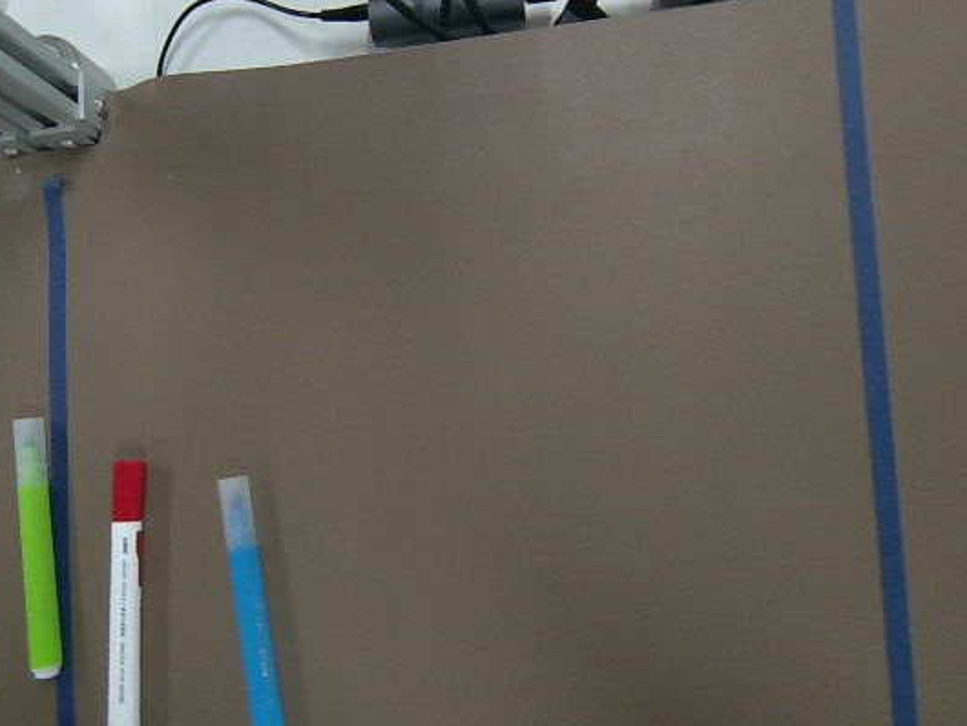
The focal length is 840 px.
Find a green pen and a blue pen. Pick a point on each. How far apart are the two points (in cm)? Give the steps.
Green pen: at (41, 586), depth: about 43.8 cm
Blue pen: at (254, 632), depth: about 41.3 cm
Gap across the image: about 11.6 cm
Depth gap = 43.8 - 41.3 = 2.5 cm
Distance = sqrt(gap across the image^2 + depth gap^2) = sqrt(11.6^2 + 2.5^2) = 11.9 cm
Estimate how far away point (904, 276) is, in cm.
37.9
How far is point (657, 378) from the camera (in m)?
0.396
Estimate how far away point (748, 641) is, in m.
0.380
